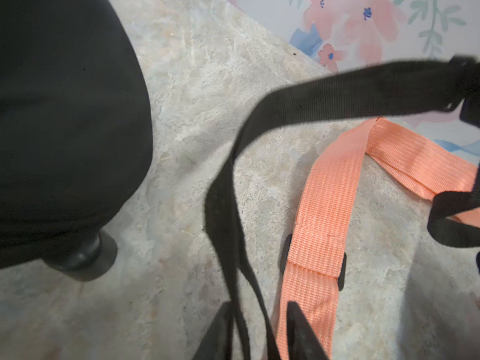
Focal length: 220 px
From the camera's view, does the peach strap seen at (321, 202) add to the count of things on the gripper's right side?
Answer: Yes
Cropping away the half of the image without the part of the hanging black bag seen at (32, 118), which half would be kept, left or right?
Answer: Left
